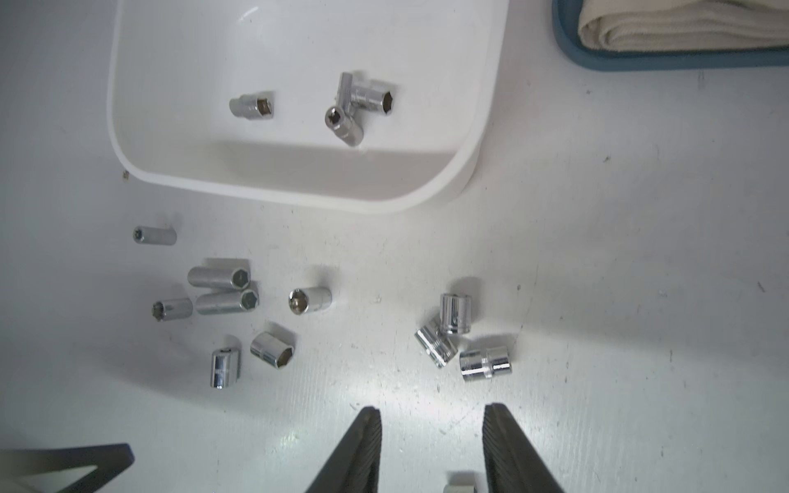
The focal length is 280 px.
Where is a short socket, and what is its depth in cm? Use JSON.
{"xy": [456, 303], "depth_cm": 16.5}
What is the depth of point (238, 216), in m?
0.222
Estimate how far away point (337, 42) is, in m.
0.203
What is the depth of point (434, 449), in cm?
17.7
